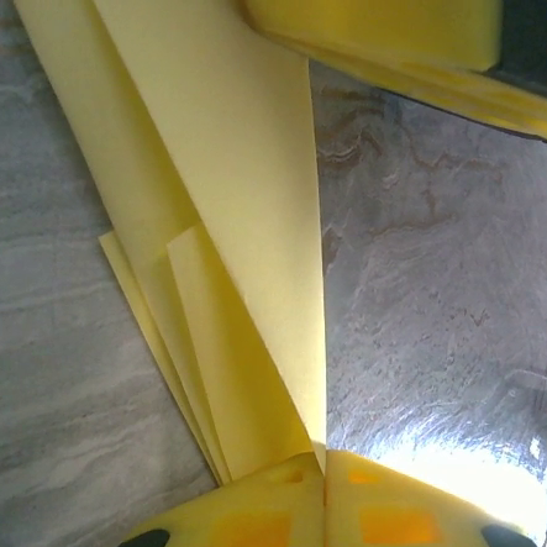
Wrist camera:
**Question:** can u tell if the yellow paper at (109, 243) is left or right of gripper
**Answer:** left

